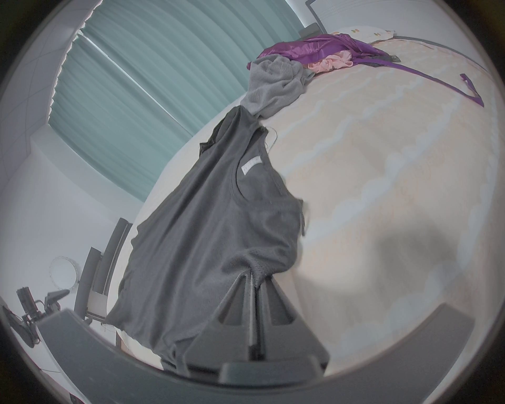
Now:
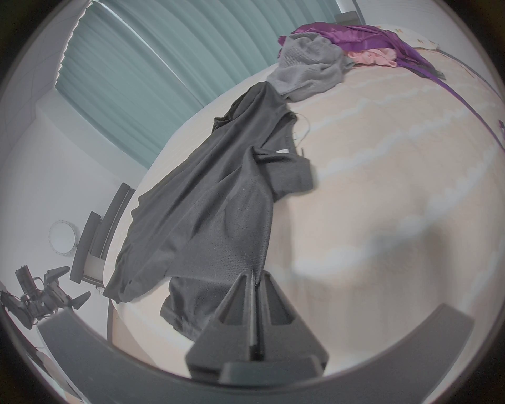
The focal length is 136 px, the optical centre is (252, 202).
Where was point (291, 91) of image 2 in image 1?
[260, 109]
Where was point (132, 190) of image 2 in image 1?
[130, 224]
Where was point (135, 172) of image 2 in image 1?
[131, 206]
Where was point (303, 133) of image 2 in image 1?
[272, 141]
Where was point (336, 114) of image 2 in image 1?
[298, 119]
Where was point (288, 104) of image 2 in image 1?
[260, 121]
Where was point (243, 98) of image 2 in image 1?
[222, 123]
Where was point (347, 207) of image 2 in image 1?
[311, 188]
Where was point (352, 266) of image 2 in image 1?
[325, 234]
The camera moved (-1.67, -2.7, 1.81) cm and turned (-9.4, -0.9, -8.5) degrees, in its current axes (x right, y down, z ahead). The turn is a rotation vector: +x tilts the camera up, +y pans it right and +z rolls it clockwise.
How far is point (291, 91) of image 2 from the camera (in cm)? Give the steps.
Match in image 1: (260, 109)
Lens distortion: too large to triangulate
Depth ~ 19.9 cm
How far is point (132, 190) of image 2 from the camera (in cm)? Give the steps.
Match in image 1: (130, 224)
Lens distortion: too large to triangulate
Depth ~ 180.7 cm
